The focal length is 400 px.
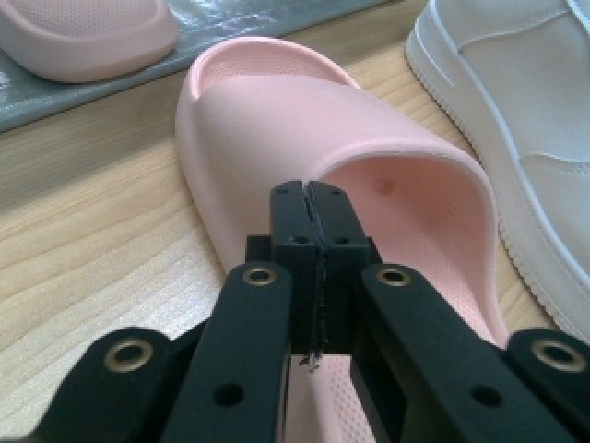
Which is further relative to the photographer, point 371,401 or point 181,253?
point 181,253

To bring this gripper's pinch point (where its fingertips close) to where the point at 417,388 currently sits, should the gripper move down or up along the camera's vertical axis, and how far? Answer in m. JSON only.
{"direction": "down", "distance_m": 0.021}

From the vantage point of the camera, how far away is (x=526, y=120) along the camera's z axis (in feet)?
0.685

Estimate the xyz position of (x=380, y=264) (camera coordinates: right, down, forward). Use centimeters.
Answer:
(1.7, 0.8, 7.9)

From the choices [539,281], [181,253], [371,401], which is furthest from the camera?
[539,281]

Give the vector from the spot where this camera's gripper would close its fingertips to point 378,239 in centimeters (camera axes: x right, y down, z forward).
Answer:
(3.1, 0.6, 6.6)

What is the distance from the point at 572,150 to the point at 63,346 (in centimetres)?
23.0

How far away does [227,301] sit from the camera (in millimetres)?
66

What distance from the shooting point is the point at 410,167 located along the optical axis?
182 millimetres

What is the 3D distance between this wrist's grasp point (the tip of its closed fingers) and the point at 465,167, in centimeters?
5.4

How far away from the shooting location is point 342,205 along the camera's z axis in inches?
3.75

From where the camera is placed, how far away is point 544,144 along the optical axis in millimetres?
198

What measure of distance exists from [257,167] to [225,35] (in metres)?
0.171

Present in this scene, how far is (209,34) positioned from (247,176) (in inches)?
6.69

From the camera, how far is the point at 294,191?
0.326 feet

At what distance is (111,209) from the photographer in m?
0.178

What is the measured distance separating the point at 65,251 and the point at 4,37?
0.364 ft

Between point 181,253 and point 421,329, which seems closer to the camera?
point 421,329

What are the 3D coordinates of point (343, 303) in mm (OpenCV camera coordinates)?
(10, 17, 82)

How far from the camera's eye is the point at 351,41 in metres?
0.292

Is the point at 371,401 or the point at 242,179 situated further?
the point at 242,179

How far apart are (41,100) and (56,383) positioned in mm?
137

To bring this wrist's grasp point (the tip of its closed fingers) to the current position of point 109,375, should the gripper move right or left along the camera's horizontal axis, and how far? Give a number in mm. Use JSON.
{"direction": "left", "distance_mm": 31}

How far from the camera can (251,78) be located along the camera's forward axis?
0.162 m

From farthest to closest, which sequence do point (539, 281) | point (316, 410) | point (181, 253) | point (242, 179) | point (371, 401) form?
point (539, 281), point (181, 253), point (242, 179), point (316, 410), point (371, 401)

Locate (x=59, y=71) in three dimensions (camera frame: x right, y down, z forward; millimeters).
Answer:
(-112, -72, 185)

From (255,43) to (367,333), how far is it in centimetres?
16.6
